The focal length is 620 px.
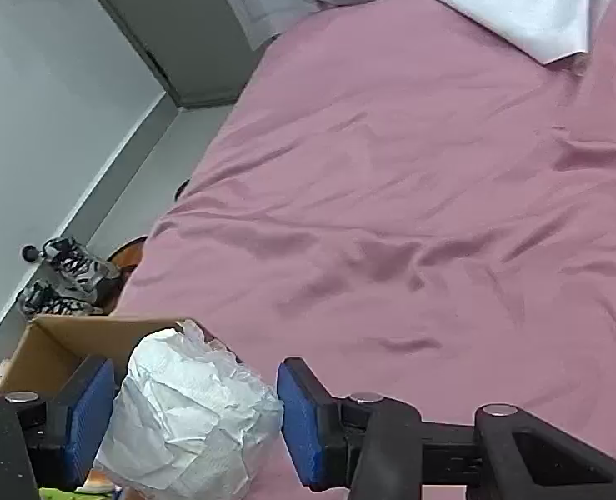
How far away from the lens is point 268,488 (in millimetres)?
359

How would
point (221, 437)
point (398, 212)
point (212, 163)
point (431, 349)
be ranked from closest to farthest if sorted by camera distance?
point (221, 437)
point (431, 349)
point (398, 212)
point (212, 163)

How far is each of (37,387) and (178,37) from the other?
1364 mm

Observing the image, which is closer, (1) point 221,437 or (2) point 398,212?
(1) point 221,437

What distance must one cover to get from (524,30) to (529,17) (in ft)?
0.057

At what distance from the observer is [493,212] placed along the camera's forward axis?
0.411 metres

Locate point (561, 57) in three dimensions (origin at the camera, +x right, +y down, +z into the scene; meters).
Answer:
(0.208, -0.148, 0.453)

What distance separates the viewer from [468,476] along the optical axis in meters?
0.093

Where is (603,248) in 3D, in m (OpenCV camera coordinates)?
(0.179, 0.001, 0.345)

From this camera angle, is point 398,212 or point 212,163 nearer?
point 398,212

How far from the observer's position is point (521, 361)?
332 mm

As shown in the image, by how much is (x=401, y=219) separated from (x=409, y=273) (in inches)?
2.10

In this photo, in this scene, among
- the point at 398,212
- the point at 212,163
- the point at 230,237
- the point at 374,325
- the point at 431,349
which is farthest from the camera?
the point at 212,163

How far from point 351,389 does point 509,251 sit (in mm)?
131

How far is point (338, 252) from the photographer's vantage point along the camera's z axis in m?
0.442

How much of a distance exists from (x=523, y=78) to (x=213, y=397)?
0.440 m

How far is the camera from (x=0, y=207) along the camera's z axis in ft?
4.465

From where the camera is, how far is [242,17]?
0.893m

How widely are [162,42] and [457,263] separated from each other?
4.732 ft

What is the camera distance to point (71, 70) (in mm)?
1493

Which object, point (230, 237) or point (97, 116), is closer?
point (230, 237)

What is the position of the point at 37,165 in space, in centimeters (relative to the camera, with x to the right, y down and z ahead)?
(-66.9, -21.1, 143.8)

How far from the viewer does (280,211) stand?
519mm
